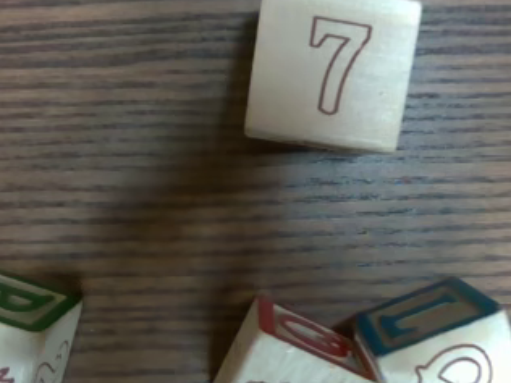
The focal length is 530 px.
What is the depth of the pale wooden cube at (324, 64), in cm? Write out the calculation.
Real size ≈ 3.0 cm
Edge pixels: (254, 54), (407, 76)
Size in the image = √((407 - 254)² + (76 - 54)²) = 155 px
Depth = focal length · real size / size in the image = 530 · 3.0 / 155 = 10.3 cm
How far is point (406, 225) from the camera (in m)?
0.14
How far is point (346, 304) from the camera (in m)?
0.14
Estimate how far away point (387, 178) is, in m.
0.14
